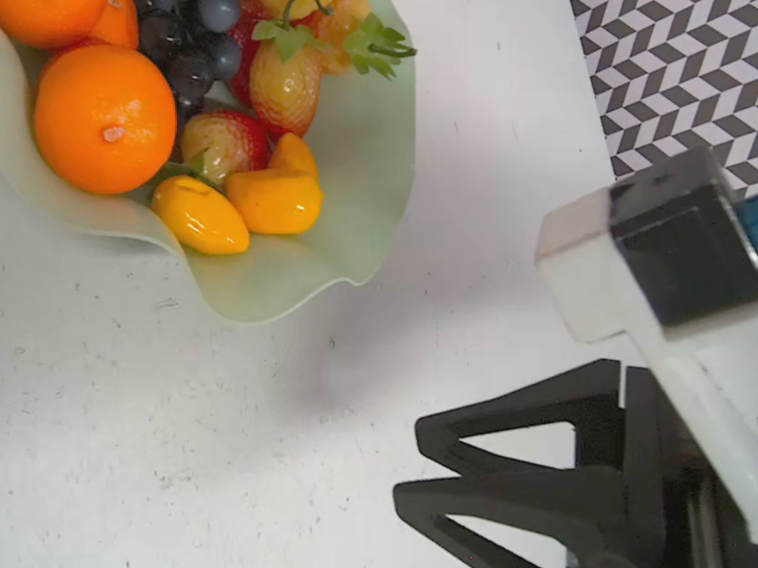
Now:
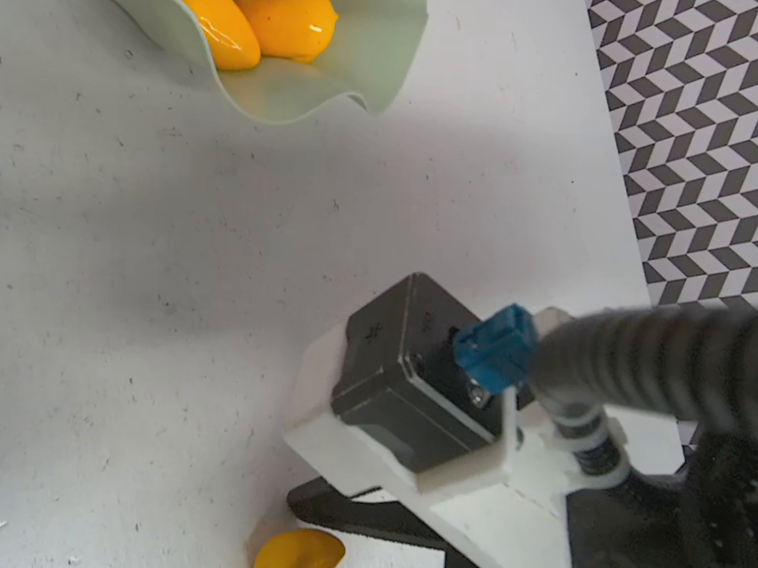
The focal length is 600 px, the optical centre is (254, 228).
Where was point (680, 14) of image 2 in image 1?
[684, 83]
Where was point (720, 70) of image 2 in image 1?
[728, 140]
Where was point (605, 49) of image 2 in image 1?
[610, 115]
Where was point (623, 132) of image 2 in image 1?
hidden
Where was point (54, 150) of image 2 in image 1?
[54, 345]
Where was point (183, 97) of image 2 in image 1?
[178, 263]
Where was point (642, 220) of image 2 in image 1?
hidden
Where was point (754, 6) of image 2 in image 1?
out of view
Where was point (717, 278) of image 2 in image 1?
hidden
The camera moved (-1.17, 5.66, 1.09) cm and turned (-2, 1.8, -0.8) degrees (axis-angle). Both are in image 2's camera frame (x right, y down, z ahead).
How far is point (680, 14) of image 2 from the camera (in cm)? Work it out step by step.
Same point in image 1: (684, 83)
Lens distortion: small, but non-square pixels can throw off triangulation
Depth ~ 67.8 cm
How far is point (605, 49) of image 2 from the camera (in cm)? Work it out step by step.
Same point in image 1: (610, 115)
Lens distortion: small, but non-square pixels can throw off triangulation
Depth ~ 73.5 cm
